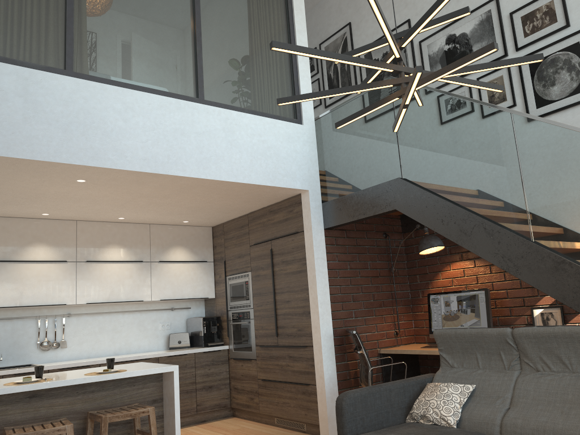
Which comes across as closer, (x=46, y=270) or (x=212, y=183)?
(x=212, y=183)

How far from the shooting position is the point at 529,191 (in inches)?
136

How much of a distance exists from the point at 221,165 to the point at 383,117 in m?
1.54

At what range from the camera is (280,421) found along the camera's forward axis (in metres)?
5.35

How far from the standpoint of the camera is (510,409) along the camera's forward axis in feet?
10.2

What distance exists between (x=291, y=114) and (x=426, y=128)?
1.56 metres

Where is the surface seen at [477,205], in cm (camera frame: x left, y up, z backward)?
(-141, 9, -378)

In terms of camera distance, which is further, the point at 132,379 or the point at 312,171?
the point at 312,171

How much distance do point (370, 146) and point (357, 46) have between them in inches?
97.8

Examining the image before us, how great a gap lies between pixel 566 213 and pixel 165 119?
10.3 feet

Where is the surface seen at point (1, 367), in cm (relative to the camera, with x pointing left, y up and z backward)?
(296, -154, -516)

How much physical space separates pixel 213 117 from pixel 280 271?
181 centimetres

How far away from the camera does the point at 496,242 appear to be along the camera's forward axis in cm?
360

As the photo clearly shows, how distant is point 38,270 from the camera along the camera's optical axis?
5.38 meters

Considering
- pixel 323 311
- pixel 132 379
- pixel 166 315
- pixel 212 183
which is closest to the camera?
pixel 132 379

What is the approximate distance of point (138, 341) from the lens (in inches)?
243

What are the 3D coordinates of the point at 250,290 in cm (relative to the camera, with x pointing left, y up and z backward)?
(47, -85, -590)

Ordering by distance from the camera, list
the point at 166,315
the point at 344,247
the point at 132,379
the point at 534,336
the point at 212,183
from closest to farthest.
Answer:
the point at 534,336 < the point at 132,379 < the point at 212,183 < the point at 344,247 < the point at 166,315

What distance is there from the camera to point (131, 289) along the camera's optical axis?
5.93 metres

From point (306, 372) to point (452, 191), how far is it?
7.57 ft

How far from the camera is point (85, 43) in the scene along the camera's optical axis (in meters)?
4.06

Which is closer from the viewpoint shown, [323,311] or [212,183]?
[212,183]

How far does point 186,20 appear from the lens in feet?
15.4
